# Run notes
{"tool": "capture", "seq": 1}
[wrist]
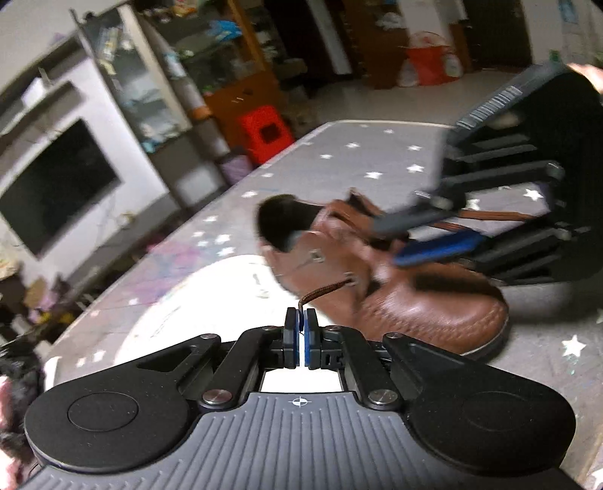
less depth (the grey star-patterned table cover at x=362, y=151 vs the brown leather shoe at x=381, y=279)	brown leather shoe
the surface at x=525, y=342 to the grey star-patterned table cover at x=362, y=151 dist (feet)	1.4
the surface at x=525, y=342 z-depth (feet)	0.5
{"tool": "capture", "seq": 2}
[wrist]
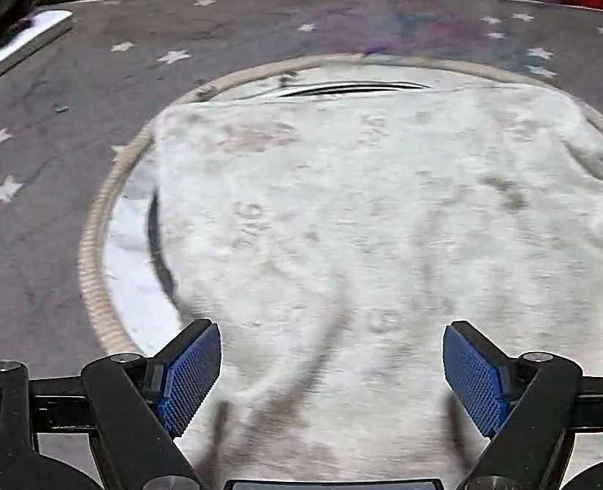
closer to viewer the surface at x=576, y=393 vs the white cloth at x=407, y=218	surface at x=576, y=393
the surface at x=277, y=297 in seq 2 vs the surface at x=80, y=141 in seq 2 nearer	surface at x=277, y=297 in seq 2
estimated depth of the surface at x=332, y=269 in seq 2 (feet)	0.7
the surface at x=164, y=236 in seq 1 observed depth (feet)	5.9
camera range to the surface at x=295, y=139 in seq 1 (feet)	7.6
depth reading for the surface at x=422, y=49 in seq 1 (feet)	8.6
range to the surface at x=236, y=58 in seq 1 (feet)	7.1
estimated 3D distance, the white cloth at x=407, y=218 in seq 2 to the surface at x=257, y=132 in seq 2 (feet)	0.4
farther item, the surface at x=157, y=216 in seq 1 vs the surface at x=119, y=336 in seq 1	surface at x=157, y=216 in seq 1
